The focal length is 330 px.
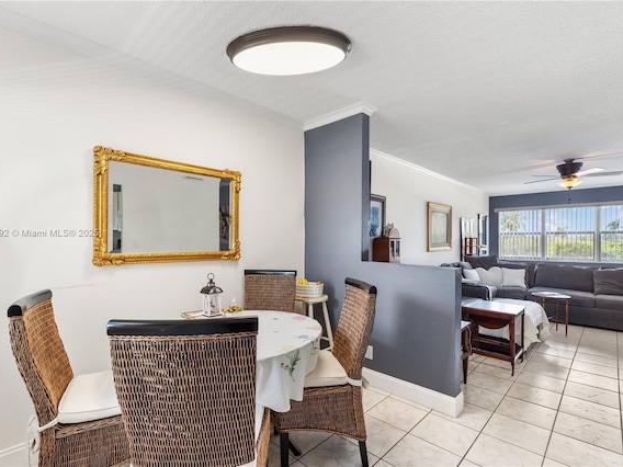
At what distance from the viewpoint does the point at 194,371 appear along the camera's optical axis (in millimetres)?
1053

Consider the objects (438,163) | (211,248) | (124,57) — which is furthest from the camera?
(438,163)

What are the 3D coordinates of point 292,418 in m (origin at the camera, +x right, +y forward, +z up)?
(-0.11, 1.79, -1.01)

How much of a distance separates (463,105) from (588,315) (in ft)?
13.9

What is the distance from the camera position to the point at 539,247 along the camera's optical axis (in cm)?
728

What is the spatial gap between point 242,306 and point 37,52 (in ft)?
6.99

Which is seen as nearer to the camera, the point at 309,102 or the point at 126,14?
the point at 126,14

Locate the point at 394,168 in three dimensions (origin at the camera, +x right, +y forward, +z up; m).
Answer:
(1.19, 4.70, 0.94)

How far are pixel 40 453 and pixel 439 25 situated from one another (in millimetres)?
2739

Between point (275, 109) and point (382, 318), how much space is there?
81.7 inches

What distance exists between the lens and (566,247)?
695cm

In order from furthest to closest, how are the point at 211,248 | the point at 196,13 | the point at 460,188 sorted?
1. the point at 460,188
2. the point at 211,248
3. the point at 196,13

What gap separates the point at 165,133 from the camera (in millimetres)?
2338

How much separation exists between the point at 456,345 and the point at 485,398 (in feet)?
2.23

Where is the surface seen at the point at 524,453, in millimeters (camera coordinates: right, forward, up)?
(1301, 1996, -1343)

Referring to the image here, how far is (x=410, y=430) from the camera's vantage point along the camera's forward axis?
2.26m

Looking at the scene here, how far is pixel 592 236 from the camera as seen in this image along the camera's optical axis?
668 cm

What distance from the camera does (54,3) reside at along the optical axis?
162cm

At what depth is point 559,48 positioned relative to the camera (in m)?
1.94

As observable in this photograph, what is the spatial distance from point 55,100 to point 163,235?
998mm

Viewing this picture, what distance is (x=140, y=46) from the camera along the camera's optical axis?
1982mm

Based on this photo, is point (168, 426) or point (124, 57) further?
point (124, 57)

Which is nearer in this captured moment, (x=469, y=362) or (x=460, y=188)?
(x=469, y=362)
